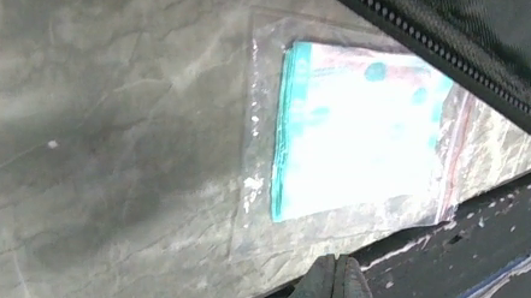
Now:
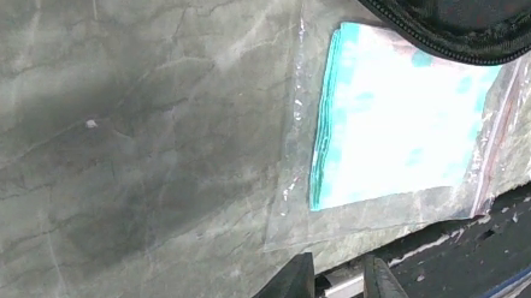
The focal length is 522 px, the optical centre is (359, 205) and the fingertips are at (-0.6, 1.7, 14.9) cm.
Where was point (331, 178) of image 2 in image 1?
[291, 190]
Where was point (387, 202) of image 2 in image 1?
[349, 211]
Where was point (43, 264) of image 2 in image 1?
[10, 281]
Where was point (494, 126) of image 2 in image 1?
[453, 135]
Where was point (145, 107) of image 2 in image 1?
[105, 127]
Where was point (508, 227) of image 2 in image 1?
[475, 232]
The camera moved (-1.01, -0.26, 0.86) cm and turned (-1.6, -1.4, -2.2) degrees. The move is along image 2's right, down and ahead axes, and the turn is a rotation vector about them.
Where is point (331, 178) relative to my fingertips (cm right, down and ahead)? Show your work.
In image 1: (291, 190)
Lens distortion: small
Corrected for the turn = (291, 190) rotated by (1.6, 1.4, 2.2) degrees = (305, 173)
Parallax in x = 305 − 331 = -26 px
Pixels from centre = 305 − 359 = -54 px
Depth = (focal length × move right − pixels from centre × move ahead) ÷ parallax = (522 × (-1.01) − (-54) × 0.86) ÷ (-26) = (-527.22 − (-46.44)) ÷ (-26) = -480.78 ÷ (-26) = 18.5 cm
Right of the camera = (x − centre x) × depth ÷ focal length = (331 − 359) × 18.5 ÷ 522 = -1.0 cm
Down from the camera = (y − centre y) × depth ÷ focal length = (178 − 205) × 18.5 ÷ 522 = -1.0 cm
From the fingertips = (right, down, depth) − fingertips = (-1.0, -1.0, 18.5) − (-0.6, 1.7, 14.9) = (-0.4, -2.7, 3.6) cm
Between the fingers? no
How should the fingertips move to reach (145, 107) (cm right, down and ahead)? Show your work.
In image 1: (105, 127)
Lens distortion: small
Corrected for the turn = (105, 127) rotated by (1.6, 1.4, 2.2) degrees = (123, 104)
Parallax in x = 123 − 145 = -22 px
Pixels from centre = 123 − 359 = -236 px
Depth = (focal length × move right − pixels from centre × move ahead) ÷ parallax = (522 × (-1.01) − (-236) × 0.86) ÷ (-22) = (-527.22 − (-202.96)) ÷ (-22) = -324.26 ÷ (-22) = 14.7 cm
Right of the camera = (x − centre x) × depth ÷ focal length = (145 − 359) × 14.7 ÷ 522 = -6.0 cm
Down from the camera = (y − centre y) × depth ÷ focal length = (107 − 205) × 14.7 ÷ 522 = -2.8 cm
From the fingertips = (right, down, depth) − fingertips = (-6.0, -2.8, 14.7) − (-0.6, 1.7, 14.9) = (-5.4, -4.5, -0.2) cm
Between the fingers? no
